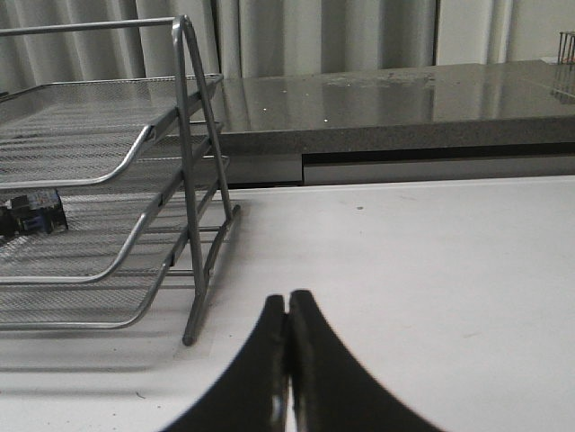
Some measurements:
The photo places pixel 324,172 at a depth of 0.697 meters.
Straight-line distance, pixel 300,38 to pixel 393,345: 1.106 meters.
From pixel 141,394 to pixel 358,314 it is 0.198 meters.
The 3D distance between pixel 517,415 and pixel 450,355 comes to 0.065 meters.
